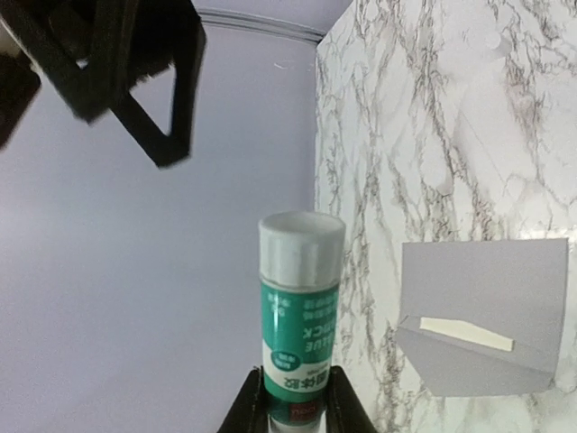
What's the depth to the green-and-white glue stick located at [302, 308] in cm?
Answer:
6.3
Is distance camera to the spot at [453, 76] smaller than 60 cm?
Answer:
yes
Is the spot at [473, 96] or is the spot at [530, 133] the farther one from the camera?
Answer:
spot at [473, 96]
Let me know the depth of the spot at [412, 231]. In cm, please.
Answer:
36.3
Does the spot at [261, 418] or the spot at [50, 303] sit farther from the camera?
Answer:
spot at [50, 303]
